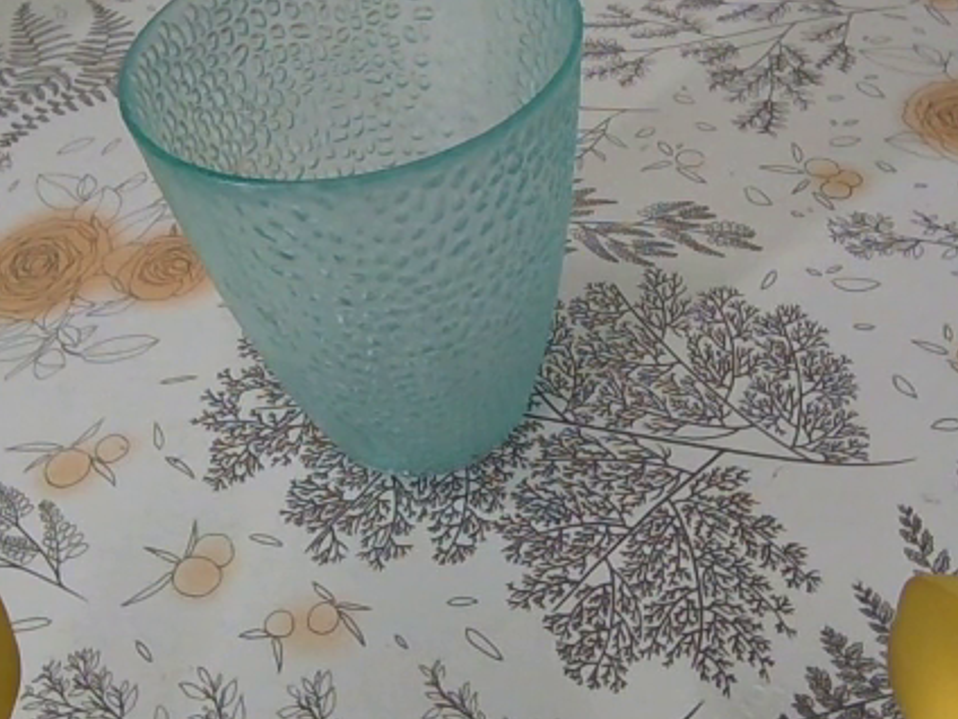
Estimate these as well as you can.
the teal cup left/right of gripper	Left
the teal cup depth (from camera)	0.121m
